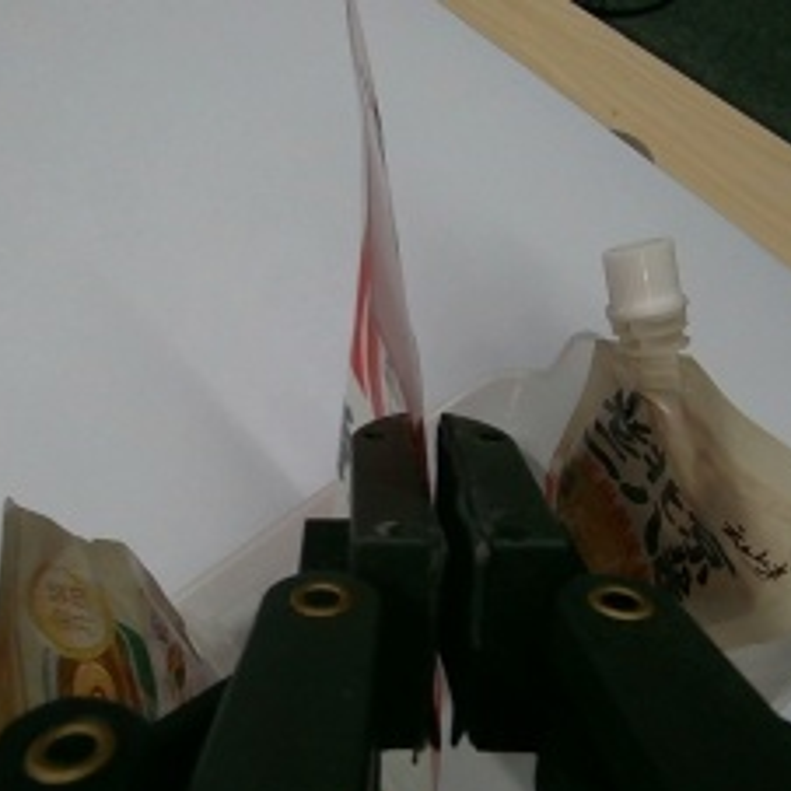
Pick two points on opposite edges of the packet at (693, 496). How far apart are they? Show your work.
Actual size ≈ 9.0 cm
Opposite edges: (595, 354), (786, 630)
Size in the image = √((786 − 595)² + (630 − 354)²) = 336 px
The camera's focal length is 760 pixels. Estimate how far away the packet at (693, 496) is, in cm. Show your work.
Distance from the camera = focal length × actual size / size in the image = 760 × 9.0 / 336 = 20.4 cm
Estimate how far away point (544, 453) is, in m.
0.323
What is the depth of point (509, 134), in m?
0.427
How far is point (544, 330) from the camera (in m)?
0.374
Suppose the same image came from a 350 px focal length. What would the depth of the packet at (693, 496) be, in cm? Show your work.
Distance from the camera = focal length × actual size / size in the image = 350 × 9.0 / 336 = 9.4 cm
